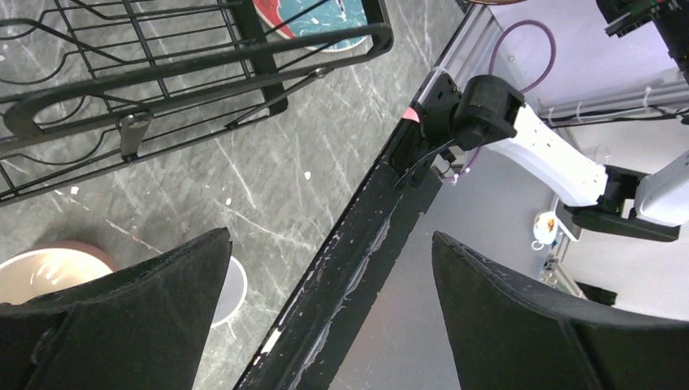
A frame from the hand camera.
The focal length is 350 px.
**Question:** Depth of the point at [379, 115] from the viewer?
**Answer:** 52.1 cm

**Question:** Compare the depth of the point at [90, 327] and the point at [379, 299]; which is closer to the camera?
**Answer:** the point at [90, 327]

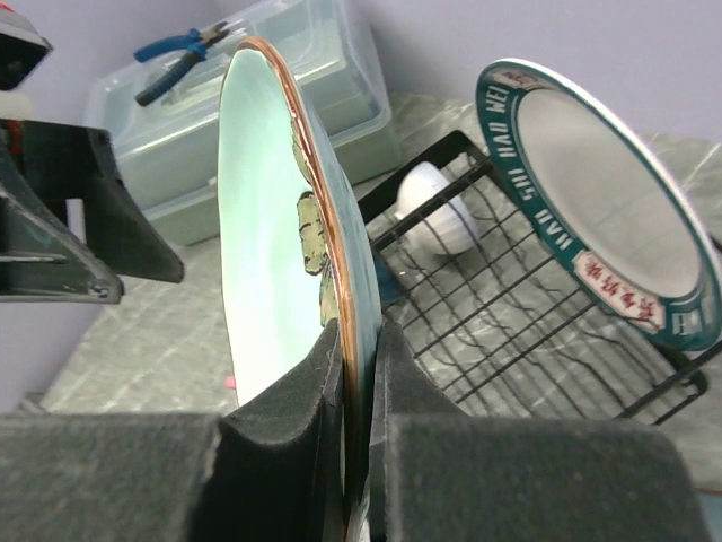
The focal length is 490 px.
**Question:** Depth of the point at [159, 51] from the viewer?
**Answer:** 67.1 cm

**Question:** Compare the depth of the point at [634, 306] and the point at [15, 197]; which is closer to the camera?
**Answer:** the point at [15, 197]

